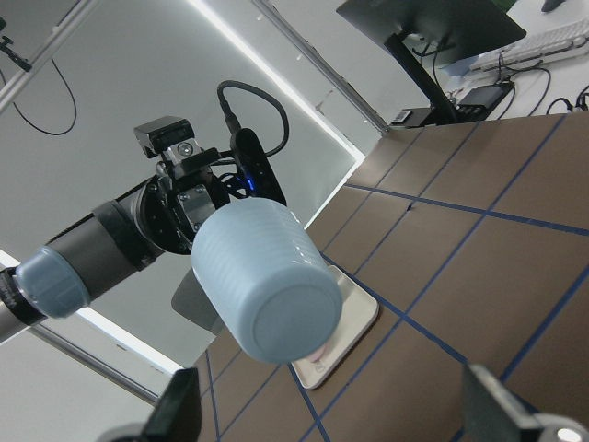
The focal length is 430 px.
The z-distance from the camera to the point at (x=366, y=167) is 1.38 m.
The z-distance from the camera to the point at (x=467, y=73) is 1.38 m.
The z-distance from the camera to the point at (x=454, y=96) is 1.35 m.
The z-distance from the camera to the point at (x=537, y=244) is 0.64 m.
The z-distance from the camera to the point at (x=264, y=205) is 0.28 m.
